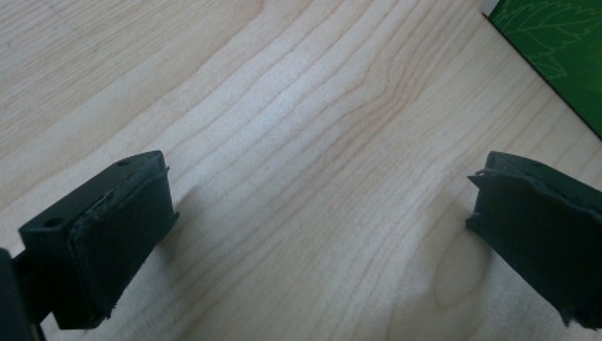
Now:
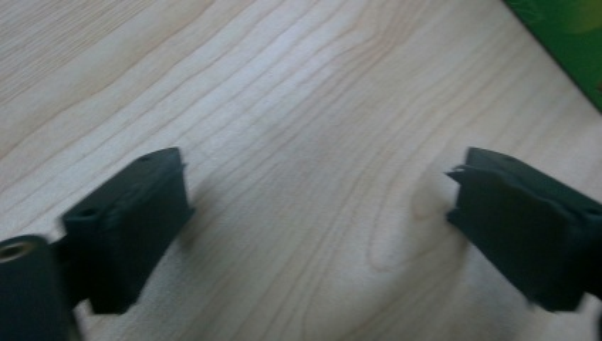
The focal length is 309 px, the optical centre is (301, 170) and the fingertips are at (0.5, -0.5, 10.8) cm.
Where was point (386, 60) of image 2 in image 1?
[398, 120]
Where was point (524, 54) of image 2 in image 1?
[547, 111]
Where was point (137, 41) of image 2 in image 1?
[128, 100]
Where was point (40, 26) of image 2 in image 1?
[25, 84]
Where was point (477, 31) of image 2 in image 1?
[494, 87]
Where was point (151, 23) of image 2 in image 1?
[143, 80]
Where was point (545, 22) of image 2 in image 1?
[568, 78]
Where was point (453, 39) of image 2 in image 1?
[469, 95]
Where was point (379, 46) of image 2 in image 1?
[390, 103]
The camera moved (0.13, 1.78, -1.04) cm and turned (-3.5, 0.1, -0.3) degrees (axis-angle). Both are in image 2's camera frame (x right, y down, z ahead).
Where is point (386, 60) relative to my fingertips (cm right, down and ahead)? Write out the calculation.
Same point in image 1: (398, 120)
Lens distortion: small
Corrected for the turn = (398, 120) rotated by (3.5, -0.1, 0.3) degrees = (399, 101)
Shift in y = 101 - 60 = 41 px
Pixels from centre = 101 - 170 = -69 px
Depth = (focal length * move down - pixels from centre * move ahead) / shift = (309 * 1.78 - (-69) * (-1.04)) / 41 = (550.02 - 71.76) / 41 = 478.26 / 41 = 11.7 cm
Right of the camera = (x - centre x) * depth / focal length = (386 - 301) * 11.7 / 309 = 3.2 cm
Down from the camera = (y - centre y) * depth / focal length = (60 - 170) * 11.7 / 309 = -4.2 cm
Offset = (right, down, depth) - fingertips = (3.2, -4.2, 11.7) - (0.5, -0.5, 10.8) = (2.7, -3.7, 0.9) cm
Between the fingers? no
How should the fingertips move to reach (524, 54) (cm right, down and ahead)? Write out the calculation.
Same point in image 1: (547, 111)
Lens distortion: small
Corrected for the turn = (547, 111) rotated by (3.5, -0.1, 0.3) degrees = (550, 93)
Shift in y = 93 - 54 = 39 px
Pixels from centre = 93 - 170 = -77 px
Depth = (focal length * move down - pixels from centre * move ahead) / shift = (309 * 1.78 - (-77) * (-1.04)) / 39 = (550.02 - 80.08) / 39 = 469.94 / 39 = 12.0 cm
Right of the camera = (x - centre x) * depth / focal length = (524 - 301) * 12.0 / 309 = 8.7 cm
Down from the camera = (y - centre y) * depth / focal length = (54 - 170) * 12.0 / 309 = -4.5 cm
Offset = (right, down, depth) - fingertips = (8.7, -4.5, 12.0) - (0.5, -0.5, 10.8) = (8.2, -4.0, 1.2) cm
Between the fingers? no
